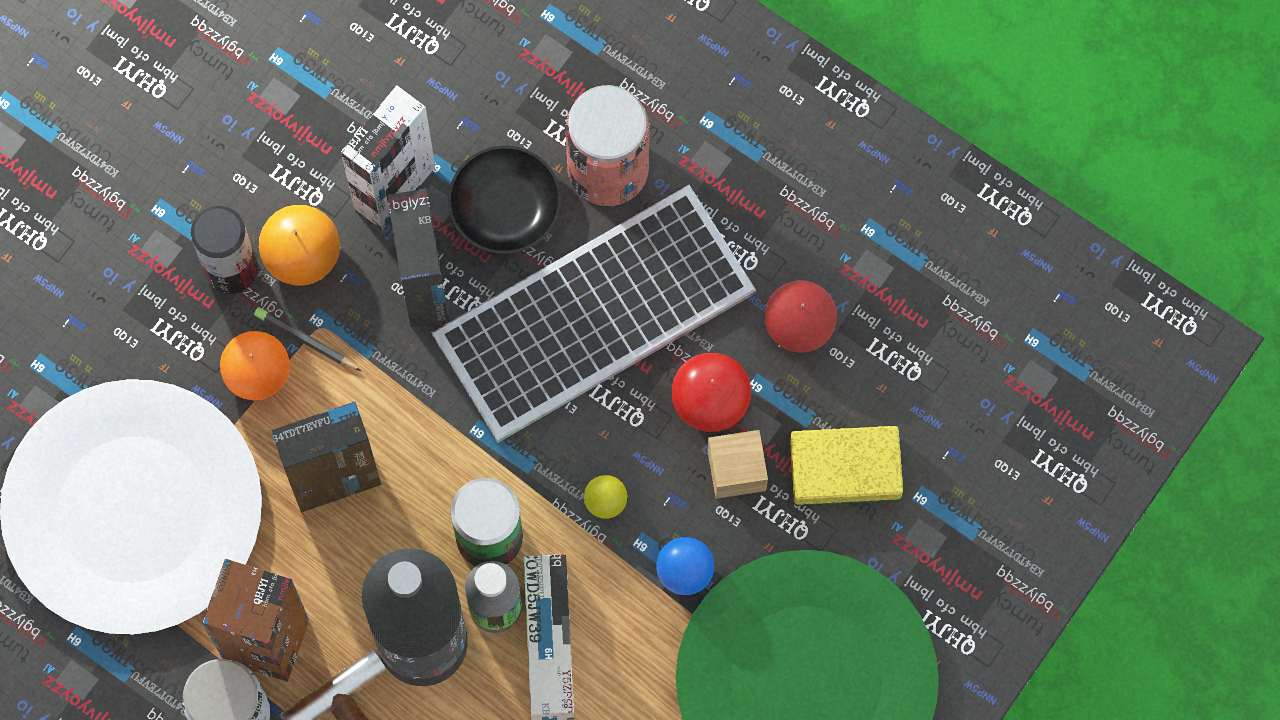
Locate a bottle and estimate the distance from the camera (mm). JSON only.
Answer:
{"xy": [493, 596], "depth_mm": 3511}

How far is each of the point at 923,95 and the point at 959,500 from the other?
1.08m

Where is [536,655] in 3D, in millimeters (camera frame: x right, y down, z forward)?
(-100, 286, 3584)

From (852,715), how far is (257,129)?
84.8cm

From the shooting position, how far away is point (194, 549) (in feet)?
11.96

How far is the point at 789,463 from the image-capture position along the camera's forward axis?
3675 mm

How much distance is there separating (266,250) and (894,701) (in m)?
0.76

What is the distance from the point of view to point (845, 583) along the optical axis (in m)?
3.63

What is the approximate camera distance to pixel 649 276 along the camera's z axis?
3710mm

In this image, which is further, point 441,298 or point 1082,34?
point 1082,34

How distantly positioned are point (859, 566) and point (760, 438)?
6.27 inches

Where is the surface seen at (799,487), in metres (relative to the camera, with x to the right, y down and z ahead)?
(0.157, 0.125, 3.635)

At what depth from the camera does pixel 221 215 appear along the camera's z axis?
11.810 feet

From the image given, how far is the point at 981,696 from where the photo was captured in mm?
3615

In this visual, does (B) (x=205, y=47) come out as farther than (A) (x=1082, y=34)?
No

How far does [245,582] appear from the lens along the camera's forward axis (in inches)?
135.39

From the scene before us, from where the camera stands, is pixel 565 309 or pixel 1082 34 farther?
pixel 1082 34

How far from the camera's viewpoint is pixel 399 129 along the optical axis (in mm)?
3563
